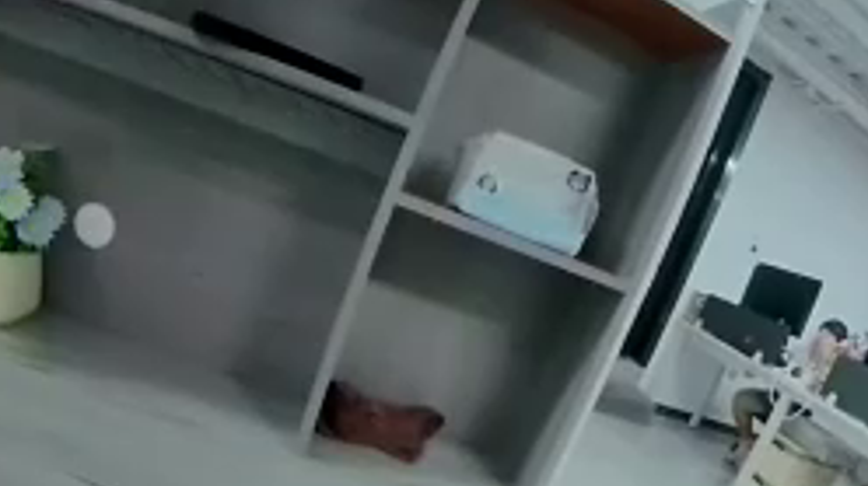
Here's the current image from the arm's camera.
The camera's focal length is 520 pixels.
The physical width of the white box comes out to 0.095 m.
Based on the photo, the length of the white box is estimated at 0.143 m.
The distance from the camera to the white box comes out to 0.501 m.
